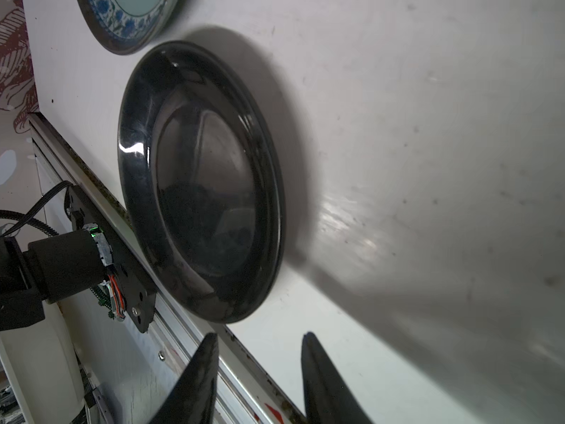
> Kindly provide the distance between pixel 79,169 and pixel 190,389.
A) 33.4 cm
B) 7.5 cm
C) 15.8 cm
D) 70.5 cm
A)
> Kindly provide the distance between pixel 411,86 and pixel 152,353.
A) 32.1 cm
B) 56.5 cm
A)
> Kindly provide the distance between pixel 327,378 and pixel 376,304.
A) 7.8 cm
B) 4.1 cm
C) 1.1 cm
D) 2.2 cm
B)
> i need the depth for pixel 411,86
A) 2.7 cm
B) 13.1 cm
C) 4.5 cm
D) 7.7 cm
D)
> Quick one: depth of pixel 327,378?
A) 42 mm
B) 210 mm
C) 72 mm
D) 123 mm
C)
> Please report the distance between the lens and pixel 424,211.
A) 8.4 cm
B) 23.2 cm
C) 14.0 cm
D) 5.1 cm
A)
